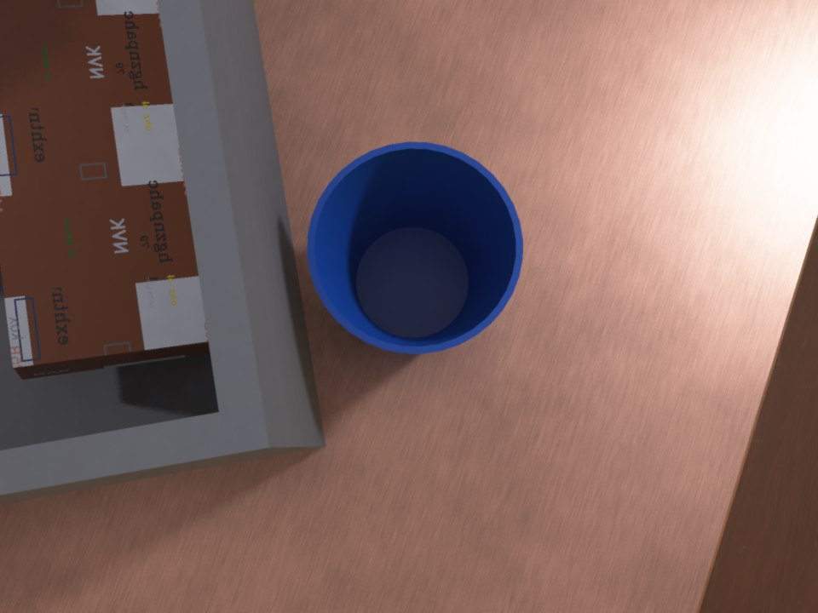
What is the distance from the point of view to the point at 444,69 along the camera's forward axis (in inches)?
20.59

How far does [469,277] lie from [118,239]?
17.1cm

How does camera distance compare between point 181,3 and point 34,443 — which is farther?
point 34,443

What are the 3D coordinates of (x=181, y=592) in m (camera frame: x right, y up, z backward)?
(-0.111, -0.140, -0.485)

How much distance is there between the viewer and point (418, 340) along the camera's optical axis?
0.460 m

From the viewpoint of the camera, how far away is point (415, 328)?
0.500m

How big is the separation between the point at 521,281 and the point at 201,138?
251 millimetres

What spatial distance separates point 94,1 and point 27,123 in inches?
2.72

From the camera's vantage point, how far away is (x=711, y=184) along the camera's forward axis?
1.692ft

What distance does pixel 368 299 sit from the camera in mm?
502

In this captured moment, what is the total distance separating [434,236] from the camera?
0.506 meters

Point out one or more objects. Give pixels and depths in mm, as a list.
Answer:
- cup [415, 248]: 505 mm

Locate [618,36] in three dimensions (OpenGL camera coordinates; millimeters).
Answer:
(111, 144, -526)

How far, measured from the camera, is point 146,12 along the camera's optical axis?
478 millimetres

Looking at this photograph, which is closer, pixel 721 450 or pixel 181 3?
pixel 181 3

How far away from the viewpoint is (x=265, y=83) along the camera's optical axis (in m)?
0.512

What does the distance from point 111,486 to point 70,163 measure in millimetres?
159
